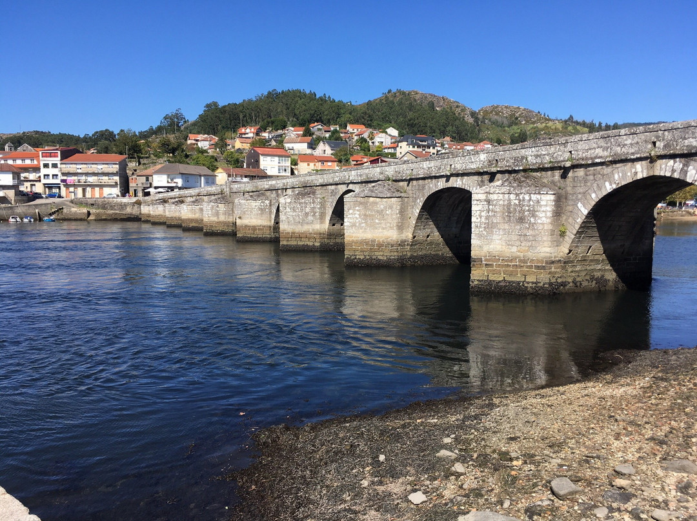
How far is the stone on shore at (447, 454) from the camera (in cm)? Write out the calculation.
Edge pixels: (436, 453), (457, 455)
Real size ≈ 26.1 cm
Size in pixels = √((457 - 436)² + (455 - 453)²) = 21 px
Focal length ≈ 510 px
Distance = focal length × real size / size in pixels = 510 × 26.1 / 21 = 633.9 cm
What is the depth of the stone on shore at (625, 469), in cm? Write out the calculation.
Edge pixels: (613, 469), (634, 469)
Real size ≈ 21.8 cm
Size in pixels = 634 - 613 = 21 px
Distance = focal length × real size / size in pixels = 510 × 21.8 / 21 = 529.4 cm
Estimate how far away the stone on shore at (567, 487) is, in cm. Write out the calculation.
Edge pixels: (551, 489), (581, 489)
Real size ≈ 30.5 cm
Size in pixels = 581 - 551 = 30 px
Distance = focal length × real size / size in pixels = 510 × 30.5 / 30 = 518.5 cm
